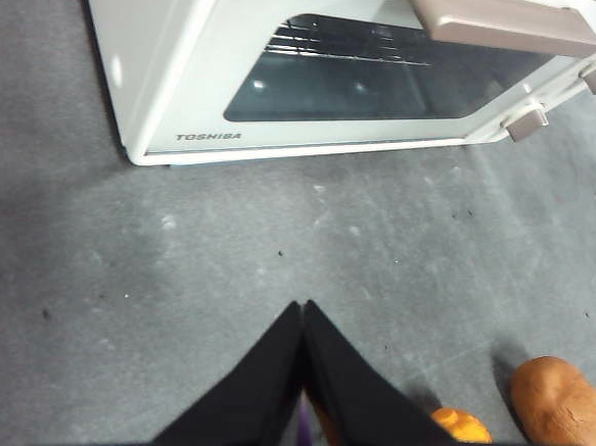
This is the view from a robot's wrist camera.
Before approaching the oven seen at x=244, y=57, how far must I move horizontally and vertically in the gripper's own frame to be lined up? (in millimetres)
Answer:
left by 28 millimetres, up by 58 millimetres
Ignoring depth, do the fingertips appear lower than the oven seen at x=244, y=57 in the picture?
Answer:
yes
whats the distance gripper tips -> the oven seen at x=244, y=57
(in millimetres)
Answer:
134 millimetres
